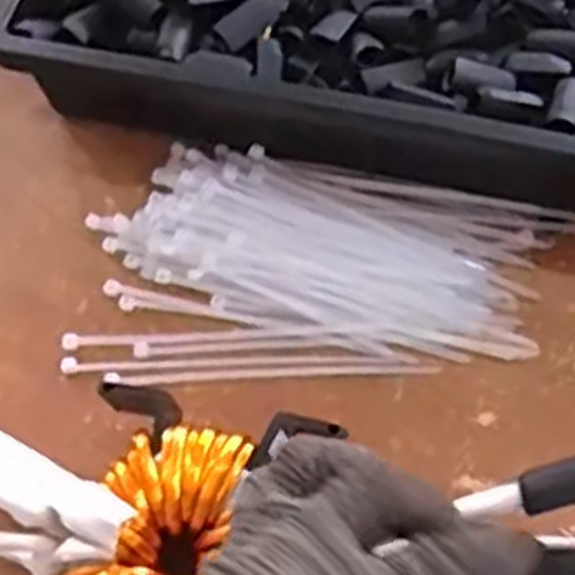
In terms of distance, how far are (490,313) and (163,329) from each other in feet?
0.494

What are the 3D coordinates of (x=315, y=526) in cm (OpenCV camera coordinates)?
(0.8, 7.2, 29.7)

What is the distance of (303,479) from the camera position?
314 mm

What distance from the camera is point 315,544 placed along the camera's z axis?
293 millimetres

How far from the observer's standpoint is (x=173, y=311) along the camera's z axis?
46.5 centimetres

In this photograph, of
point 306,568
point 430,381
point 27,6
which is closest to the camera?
point 306,568

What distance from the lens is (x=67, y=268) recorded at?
1.578ft

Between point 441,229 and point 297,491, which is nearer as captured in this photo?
point 297,491

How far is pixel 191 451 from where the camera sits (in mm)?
377

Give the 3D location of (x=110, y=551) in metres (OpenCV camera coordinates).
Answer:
(-0.063, 0.096, 0.364)

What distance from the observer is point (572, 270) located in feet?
1.498

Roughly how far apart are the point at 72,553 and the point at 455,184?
0.249 m

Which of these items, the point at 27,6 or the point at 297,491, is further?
the point at 27,6

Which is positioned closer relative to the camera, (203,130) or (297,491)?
(297,491)

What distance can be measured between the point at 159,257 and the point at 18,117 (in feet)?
0.419

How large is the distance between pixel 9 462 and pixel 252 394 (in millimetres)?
105

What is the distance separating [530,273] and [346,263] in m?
0.086

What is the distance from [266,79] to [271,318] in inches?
4.27

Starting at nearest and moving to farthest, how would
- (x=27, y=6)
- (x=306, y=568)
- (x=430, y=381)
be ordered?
1. (x=306, y=568)
2. (x=430, y=381)
3. (x=27, y=6)

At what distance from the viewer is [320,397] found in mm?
437

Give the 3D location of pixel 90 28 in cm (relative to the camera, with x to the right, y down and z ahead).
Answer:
(-9.3, -12.3, 48.8)

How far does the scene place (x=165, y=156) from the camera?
19.79 inches

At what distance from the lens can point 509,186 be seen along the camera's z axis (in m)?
0.483
